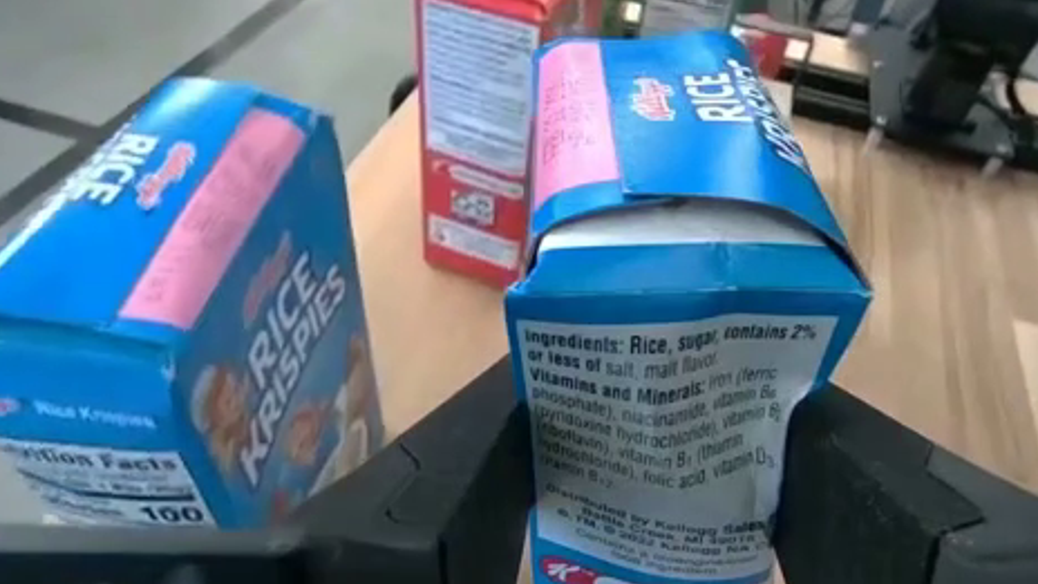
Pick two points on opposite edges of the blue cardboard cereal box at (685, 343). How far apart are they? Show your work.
Actual size ≈ 3.8 cm
Edge pixels: (511, 343), (848, 343)
Size in the image = 848 − 511 = 337 px
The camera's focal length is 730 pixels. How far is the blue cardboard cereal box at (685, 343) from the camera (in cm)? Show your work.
Distance = focal length × actual size / size in the image = 730 × 3.8 / 337 = 8.2 cm
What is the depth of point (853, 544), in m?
0.072
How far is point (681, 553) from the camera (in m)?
0.096
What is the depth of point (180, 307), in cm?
11.3
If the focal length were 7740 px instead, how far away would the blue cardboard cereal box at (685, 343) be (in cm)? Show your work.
Distance = focal length × actual size / size in the image = 7740 × 3.8 / 337 = 87.3 cm
